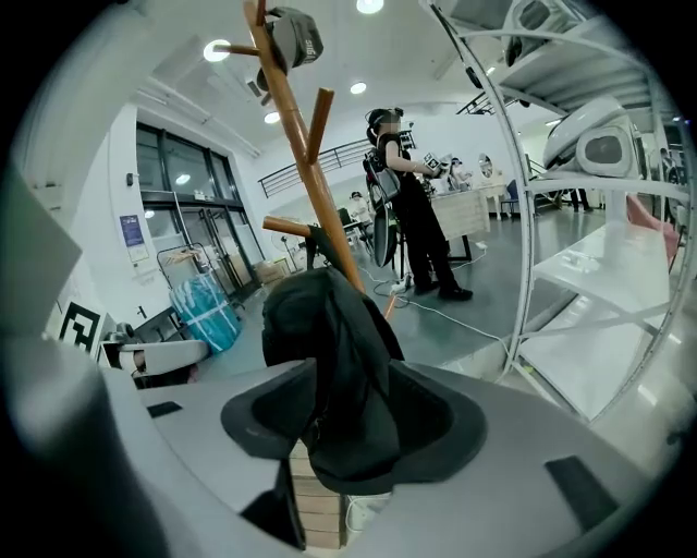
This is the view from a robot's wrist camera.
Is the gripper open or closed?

The gripper is open, with a gap between its jaws.

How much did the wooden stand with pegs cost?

Can't tell from the photo.

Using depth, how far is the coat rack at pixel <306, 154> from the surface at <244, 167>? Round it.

Just about 6.5 m.

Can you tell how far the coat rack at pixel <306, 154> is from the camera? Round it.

It's roughly 0.2 m from the lens.

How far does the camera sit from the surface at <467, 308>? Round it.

Depth: 1.0 m.

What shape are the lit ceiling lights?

The ceiling lights are round.

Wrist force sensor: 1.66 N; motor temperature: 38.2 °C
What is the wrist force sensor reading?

The wrist force sensor reads 1.66 N.

